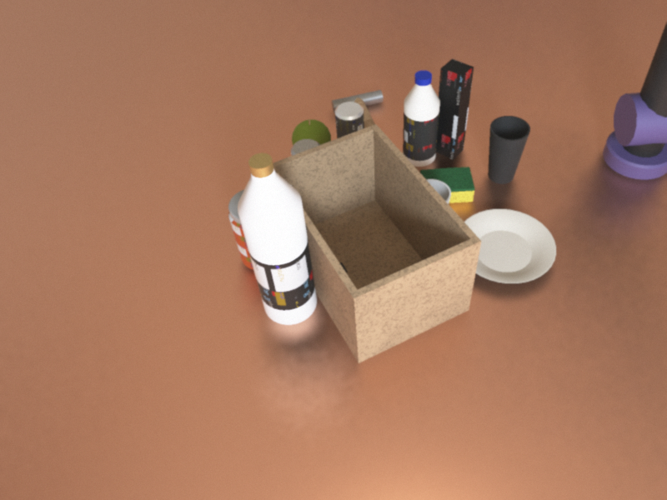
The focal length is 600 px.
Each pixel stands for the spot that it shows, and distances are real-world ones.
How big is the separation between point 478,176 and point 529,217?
0.150 metres

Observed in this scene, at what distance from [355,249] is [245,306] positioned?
0.707ft

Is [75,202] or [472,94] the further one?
[472,94]

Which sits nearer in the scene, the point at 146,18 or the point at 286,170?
the point at 286,170

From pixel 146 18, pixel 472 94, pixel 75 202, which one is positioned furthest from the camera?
pixel 146 18

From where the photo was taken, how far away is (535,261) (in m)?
1.008

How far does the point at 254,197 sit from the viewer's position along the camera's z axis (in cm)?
78.0

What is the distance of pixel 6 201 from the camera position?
1.205 metres

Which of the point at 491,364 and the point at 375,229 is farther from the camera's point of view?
the point at 375,229

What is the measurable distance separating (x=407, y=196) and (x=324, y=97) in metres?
0.472

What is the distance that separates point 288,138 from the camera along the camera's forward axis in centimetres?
127.0

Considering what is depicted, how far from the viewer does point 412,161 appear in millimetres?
1182

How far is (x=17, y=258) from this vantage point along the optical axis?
1.103 meters

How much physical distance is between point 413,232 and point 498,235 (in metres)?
0.156

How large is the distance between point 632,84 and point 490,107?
31.8 centimetres

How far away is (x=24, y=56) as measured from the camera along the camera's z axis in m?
1.555

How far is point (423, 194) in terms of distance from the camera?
0.926m

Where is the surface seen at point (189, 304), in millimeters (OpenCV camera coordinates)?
(-241, 92, 1010)

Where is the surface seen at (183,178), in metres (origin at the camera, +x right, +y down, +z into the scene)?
(-0.301, -0.144, 1.212)

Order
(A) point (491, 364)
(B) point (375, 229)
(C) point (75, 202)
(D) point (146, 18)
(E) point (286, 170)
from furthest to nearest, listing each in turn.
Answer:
(D) point (146, 18) → (C) point (75, 202) → (B) point (375, 229) → (E) point (286, 170) → (A) point (491, 364)

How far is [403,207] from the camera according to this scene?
102.0 centimetres

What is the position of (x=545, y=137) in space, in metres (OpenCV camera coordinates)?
(0.429, -0.227, 1.217)

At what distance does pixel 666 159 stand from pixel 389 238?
533mm
